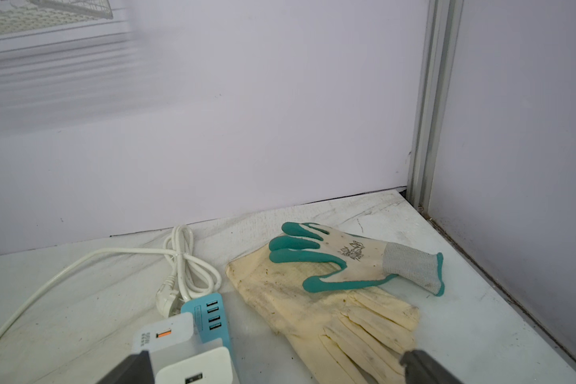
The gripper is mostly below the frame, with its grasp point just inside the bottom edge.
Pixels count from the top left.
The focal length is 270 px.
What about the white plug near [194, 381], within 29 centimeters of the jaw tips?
yes
